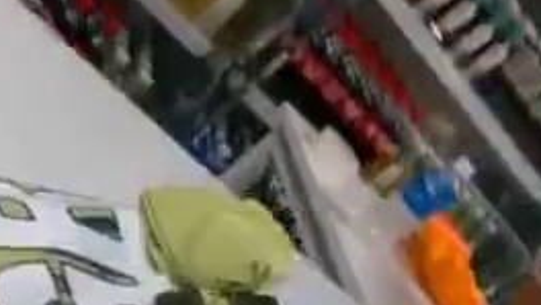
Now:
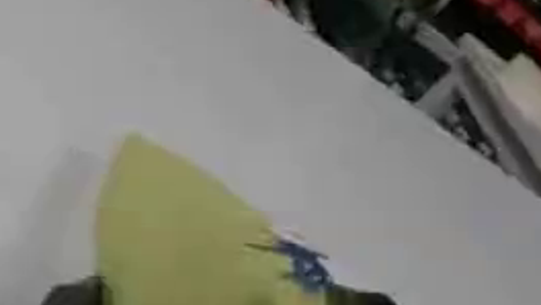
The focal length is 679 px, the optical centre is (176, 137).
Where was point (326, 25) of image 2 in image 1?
[164, 77]
